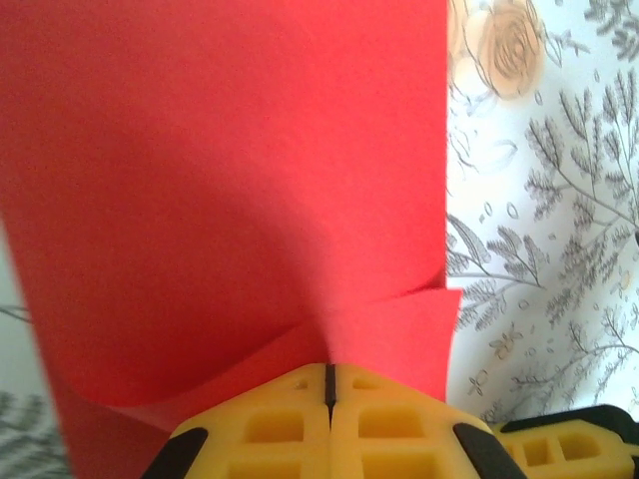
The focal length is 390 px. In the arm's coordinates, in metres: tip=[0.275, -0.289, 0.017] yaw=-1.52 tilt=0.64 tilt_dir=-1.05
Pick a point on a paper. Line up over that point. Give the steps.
Paper: pixel (220, 180)
Spot straight below the gripper: (326, 379)
Error right in the picture ~ -0.024 m
Error up in the picture ~ 0.049 m
Picture right, in the arm's axes = (cos(yaw), sin(yaw)) = (cos(-1.52), sin(-1.52)) = (0.051, -0.999)
Picture up, in the arm's axes = (-sin(yaw), cos(yaw)) = (0.999, 0.051)
Move = error right * picture right + error up * picture up = -0.024 * (0.051, -0.999) + 0.049 * (0.999, 0.051) = (0.048, 0.026) m
New position = tip + move = (0.275, -0.289) + (0.048, 0.026) = (0.323, -0.263) m
Length of the move = sqrt(0.048**2 + 0.026**2) = 0.055 m
Lined up before moving (within 0.02 m)? 0.055 >= 0.02, so no
